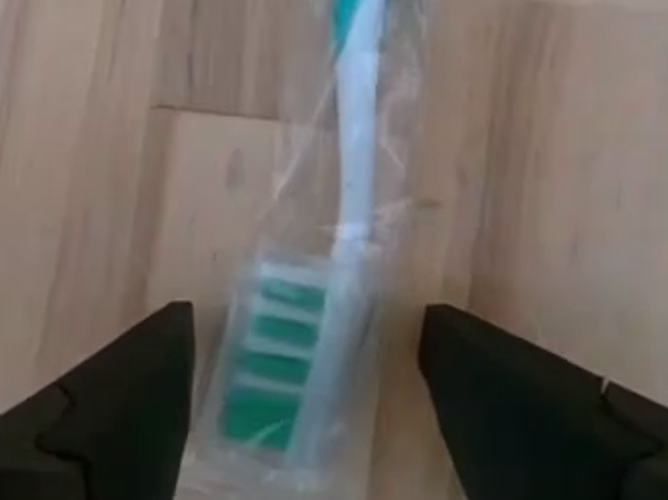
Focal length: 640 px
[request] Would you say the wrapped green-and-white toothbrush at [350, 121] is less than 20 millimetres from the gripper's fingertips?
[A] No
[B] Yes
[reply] [A]
